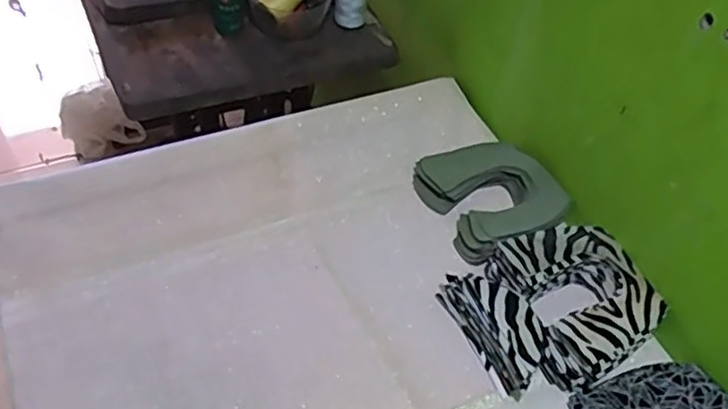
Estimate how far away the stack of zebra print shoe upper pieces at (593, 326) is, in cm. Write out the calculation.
Opposite edges: (514, 235), (605, 376)
True size ~ 17.3 cm
Size in the image = sqrt((605 - 514)**2 + (376 - 235)**2) = 168 px
Focal length ~ 650 px
Distance = focal length * true size / size in the image = 650 * 17.3 / 168 = 66.9 cm
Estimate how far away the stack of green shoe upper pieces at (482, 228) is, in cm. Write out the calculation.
Opposite edges: (455, 249), (566, 191)
True size ~ 14.6 cm
Size in the image = sqrt((566 - 455)**2 + (249 - 191)**2) = 125 px
Distance = focal length * true size / size in the image = 650 * 14.6 / 125 = 75.9 cm
